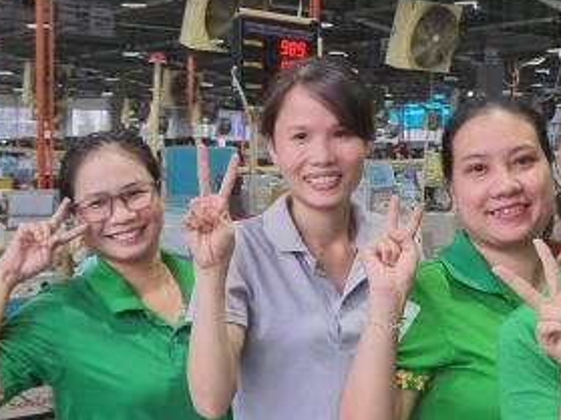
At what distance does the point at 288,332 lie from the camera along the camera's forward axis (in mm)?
1731

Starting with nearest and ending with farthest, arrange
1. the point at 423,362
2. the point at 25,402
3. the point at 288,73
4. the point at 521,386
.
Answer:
1. the point at 521,386
2. the point at 423,362
3. the point at 288,73
4. the point at 25,402

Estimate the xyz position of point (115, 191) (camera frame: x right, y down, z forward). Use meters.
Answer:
(-0.31, -0.04, 1.98)

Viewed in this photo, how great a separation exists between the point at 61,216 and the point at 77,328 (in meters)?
0.24

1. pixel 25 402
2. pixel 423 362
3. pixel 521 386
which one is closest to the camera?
pixel 521 386

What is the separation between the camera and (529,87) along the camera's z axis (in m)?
26.5

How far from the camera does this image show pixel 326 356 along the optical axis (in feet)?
5.65

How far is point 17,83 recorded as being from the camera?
108 feet

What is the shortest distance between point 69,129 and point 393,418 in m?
30.0

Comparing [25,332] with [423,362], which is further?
[25,332]

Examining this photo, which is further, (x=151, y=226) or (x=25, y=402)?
(x=25, y=402)

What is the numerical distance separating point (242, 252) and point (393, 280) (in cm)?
38

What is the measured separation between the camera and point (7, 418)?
593 centimetres

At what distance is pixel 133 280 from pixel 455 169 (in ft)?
2.15

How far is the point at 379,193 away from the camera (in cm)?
901

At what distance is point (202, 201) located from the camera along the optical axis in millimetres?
1674

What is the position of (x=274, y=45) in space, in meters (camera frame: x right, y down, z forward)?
(-0.03, -0.94, 5.85)

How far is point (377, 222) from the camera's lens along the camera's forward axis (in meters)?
1.93

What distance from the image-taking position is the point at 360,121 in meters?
1.80

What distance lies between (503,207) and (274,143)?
0.42 meters

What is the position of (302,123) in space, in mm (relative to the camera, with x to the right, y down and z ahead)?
(39, -149, 1771)

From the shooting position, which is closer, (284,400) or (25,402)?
(284,400)

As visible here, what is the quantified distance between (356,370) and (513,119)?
56 centimetres
